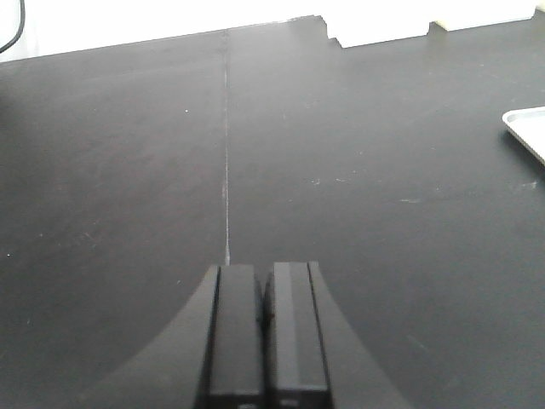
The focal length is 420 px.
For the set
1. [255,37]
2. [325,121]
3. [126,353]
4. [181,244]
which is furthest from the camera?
[255,37]

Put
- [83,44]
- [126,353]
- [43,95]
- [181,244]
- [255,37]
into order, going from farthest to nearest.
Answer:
[83,44] > [255,37] > [43,95] > [181,244] > [126,353]

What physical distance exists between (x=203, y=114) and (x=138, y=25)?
1.292 ft

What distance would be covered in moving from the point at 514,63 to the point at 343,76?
20.4 cm

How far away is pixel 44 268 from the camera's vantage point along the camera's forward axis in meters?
0.325

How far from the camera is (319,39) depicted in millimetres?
684

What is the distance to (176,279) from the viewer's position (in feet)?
0.980

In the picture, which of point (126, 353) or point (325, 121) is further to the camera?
point (325, 121)

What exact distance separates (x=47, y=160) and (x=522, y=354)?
46.4cm

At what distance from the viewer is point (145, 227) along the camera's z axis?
0.350 metres

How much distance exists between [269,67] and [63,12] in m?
0.436

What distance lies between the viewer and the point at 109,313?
28.1 centimetres

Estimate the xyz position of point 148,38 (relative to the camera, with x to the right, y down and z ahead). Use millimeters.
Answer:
(-221, -284, 815)

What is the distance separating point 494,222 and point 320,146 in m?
0.171

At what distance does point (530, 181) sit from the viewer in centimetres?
33.3

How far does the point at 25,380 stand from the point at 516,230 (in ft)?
1.084

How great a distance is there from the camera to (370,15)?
0.597m

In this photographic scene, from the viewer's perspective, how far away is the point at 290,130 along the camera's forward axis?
0.452 meters

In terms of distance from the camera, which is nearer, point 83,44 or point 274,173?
point 274,173

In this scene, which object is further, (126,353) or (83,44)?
(83,44)

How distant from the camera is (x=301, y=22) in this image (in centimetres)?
77.5

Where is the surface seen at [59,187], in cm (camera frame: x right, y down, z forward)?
(-20.2, 0.2, 41.9)

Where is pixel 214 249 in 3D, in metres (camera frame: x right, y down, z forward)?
(-0.037, 0.048, 0.319)
